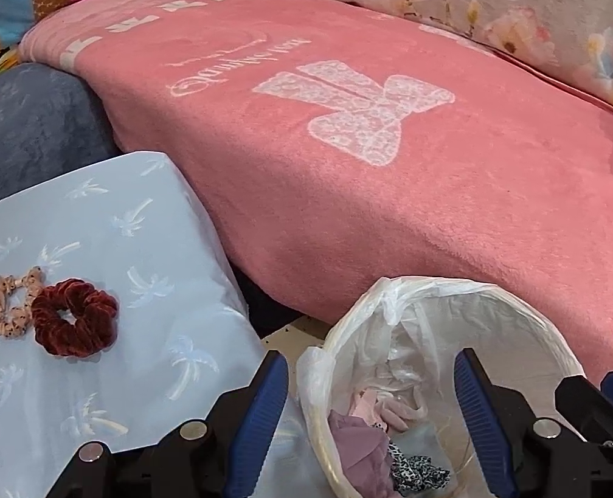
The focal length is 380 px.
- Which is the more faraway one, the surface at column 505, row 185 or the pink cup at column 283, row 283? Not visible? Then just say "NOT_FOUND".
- NOT_FOUND
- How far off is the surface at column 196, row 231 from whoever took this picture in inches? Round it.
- Looks like 14 inches.
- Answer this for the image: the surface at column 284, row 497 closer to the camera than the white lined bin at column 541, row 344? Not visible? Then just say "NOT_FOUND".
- yep
